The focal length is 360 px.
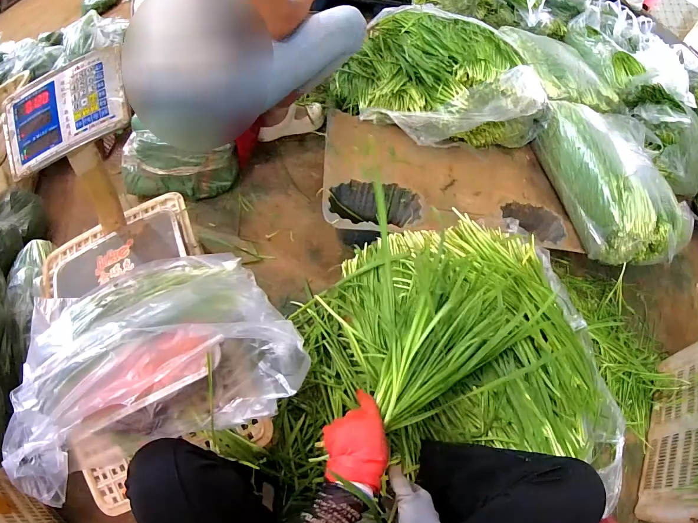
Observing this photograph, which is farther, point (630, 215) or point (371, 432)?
point (630, 215)

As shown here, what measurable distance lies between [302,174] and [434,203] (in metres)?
0.40

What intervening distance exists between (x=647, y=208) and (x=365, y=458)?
3.120 feet

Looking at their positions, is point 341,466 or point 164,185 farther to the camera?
point 164,185

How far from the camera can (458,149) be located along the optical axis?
3.271 ft

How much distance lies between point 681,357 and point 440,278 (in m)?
0.92

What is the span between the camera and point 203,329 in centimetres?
35.1

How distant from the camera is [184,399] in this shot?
495 mm

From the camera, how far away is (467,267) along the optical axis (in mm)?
667

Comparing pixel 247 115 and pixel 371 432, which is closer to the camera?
pixel 371 432

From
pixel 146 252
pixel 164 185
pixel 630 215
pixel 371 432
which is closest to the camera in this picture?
pixel 371 432

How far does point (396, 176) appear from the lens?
3.005ft

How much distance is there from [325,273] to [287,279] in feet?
0.32

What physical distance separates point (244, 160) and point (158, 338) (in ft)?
2.56

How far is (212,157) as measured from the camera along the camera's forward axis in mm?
884

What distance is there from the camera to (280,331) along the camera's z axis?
16.55 inches

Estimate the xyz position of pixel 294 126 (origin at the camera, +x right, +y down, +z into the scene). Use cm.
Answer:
(-18.3, -42.4, 107.5)

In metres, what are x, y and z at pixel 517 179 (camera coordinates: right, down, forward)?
(0.498, -0.260, 0.992)

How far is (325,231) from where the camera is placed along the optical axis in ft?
3.08

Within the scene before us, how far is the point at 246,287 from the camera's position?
1.571 ft

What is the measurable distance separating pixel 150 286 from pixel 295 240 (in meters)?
0.47

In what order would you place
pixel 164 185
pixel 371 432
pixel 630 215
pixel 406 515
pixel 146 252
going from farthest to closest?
pixel 164 185
pixel 630 215
pixel 146 252
pixel 371 432
pixel 406 515

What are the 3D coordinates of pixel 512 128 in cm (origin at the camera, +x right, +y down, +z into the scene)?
(46.5, -40.8, 94.4)
